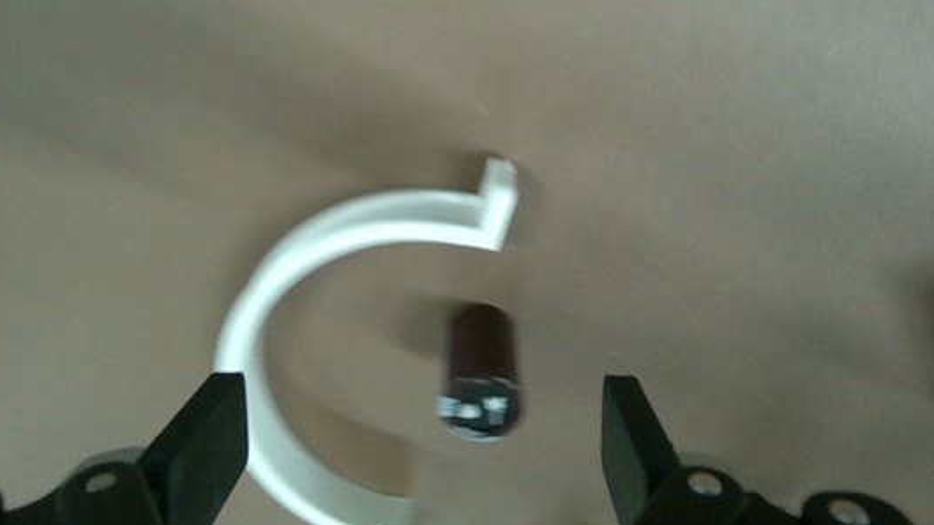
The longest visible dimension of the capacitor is 5 cm.
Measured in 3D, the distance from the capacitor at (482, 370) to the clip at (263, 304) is 8 cm.
